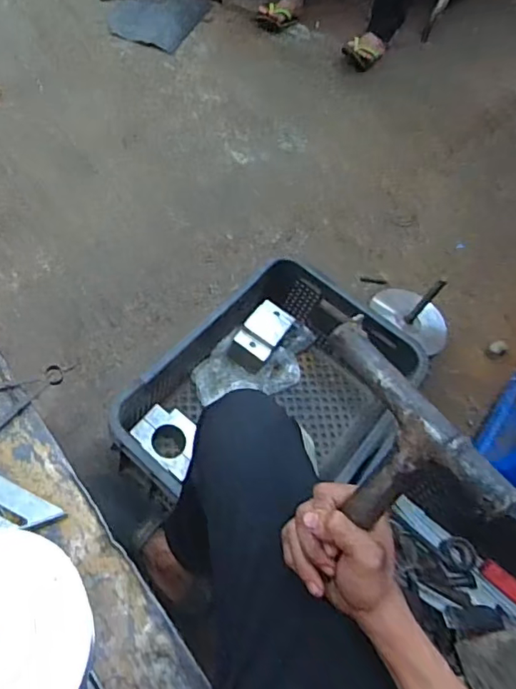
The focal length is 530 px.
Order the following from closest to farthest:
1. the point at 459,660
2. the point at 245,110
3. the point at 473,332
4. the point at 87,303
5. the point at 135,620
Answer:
the point at 135,620 < the point at 459,660 < the point at 87,303 < the point at 473,332 < the point at 245,110

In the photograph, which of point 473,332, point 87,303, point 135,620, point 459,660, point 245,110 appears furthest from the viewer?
point 245,110

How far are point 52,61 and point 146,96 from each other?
314 millimetres

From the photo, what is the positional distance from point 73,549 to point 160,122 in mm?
1194

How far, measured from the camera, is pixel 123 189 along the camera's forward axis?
4.178 feet

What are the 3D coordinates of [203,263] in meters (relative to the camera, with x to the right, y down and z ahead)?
(-0.140, -0.201, 1.254)

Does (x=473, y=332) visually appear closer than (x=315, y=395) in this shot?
No

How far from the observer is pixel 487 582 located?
1.059m

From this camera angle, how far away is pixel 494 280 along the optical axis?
4.430 feet

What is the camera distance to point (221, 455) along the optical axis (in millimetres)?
531

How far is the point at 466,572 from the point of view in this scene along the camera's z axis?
105.2cm

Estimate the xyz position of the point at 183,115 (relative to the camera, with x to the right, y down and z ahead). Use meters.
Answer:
(-0.225, -0.678, 1.478)

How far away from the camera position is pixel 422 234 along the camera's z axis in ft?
4.774

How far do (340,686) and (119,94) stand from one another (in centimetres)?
147.4

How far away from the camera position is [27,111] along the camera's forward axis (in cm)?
132.4

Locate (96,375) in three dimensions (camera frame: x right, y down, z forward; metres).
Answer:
(-0.336, 0.059, 1.063)

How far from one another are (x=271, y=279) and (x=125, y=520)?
0.541 meters

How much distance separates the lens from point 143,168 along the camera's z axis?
1.330 meters

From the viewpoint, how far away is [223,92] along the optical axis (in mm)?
1557

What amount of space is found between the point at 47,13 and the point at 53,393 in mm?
1359

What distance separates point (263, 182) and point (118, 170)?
384mm

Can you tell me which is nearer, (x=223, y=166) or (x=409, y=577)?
(x=409, y=577)
